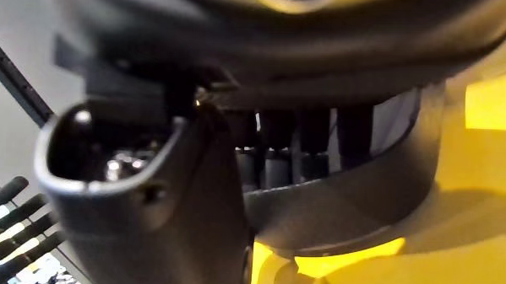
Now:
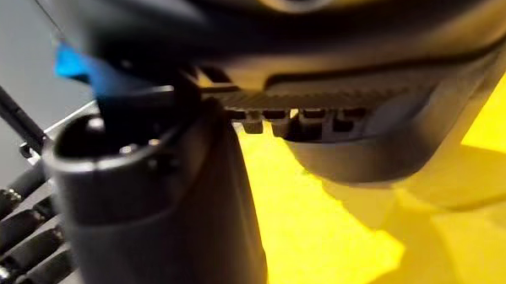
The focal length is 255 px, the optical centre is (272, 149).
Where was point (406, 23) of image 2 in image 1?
on the gripper
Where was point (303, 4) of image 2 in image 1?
moved
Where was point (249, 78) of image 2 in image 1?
moved
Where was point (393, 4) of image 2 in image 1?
on the gripper
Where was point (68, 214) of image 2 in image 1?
on the gripper
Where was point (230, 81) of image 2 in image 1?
on the gripper
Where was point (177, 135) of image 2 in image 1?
on the gripper
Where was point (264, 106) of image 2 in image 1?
on the gripper
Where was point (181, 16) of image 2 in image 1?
on the gripper
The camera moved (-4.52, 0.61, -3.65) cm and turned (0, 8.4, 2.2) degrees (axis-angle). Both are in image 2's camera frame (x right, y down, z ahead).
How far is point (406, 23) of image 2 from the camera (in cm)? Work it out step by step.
Same point in image 1: it moves with the camera, so can't triangulate
Depth by eye ≈ 5.0 cm
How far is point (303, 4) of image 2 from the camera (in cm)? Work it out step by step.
Same point in image 1: it moved, so can't triangulate
Depth by eye ≈ 4.8 cm
